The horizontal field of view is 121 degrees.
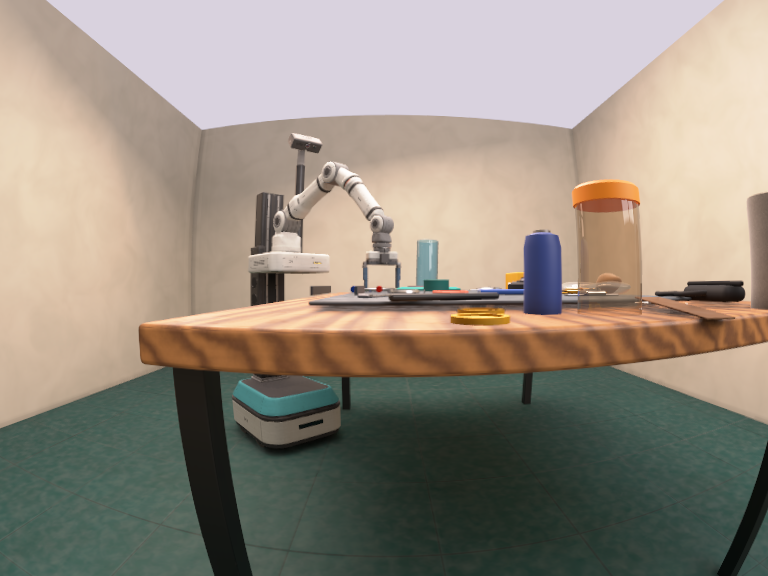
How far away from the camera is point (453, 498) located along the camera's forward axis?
1172mm

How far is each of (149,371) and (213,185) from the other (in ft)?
6.81

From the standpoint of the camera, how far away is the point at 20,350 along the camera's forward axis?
135.5 cm

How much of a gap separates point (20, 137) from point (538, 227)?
4443 mm

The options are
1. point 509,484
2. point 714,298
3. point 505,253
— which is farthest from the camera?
point 505,253

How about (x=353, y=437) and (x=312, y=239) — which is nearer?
(x=353, y=437)

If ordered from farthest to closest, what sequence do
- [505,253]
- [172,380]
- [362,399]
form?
[505,253]
[172,380]
[362,399]

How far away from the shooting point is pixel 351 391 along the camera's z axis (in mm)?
2616

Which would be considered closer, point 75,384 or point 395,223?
point 75,384

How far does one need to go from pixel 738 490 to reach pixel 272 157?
438.9 cm

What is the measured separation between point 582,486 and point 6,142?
3.32m

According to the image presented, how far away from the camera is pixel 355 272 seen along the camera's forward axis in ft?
11.82

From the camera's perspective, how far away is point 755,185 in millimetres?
1271

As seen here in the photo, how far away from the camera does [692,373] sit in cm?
187.5

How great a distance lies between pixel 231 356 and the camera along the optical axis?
354 millimetres

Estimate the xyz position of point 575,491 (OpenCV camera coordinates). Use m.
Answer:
(0.728, 0.774, 1.105)

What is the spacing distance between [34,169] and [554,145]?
4672 millimetres

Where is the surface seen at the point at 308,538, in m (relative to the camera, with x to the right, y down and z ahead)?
(-0.234, 0.777, 0.931)

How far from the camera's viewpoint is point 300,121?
11.799ft

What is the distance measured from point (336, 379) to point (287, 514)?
190.6 cm

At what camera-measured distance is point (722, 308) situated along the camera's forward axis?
47.3 cm

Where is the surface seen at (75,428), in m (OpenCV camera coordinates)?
(-1.705, 0.776, 1.400)
